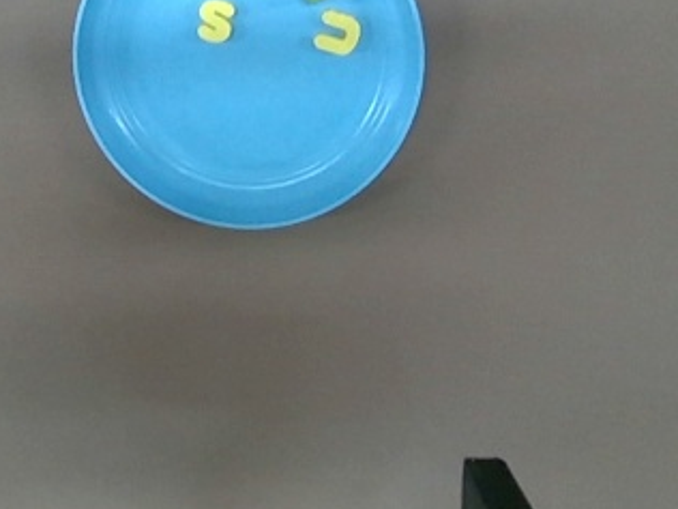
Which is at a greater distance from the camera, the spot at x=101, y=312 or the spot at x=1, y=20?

spot at x=101, y=312

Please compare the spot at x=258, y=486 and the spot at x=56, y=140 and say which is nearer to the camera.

spot at x=56, y=140

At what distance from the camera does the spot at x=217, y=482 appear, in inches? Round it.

24

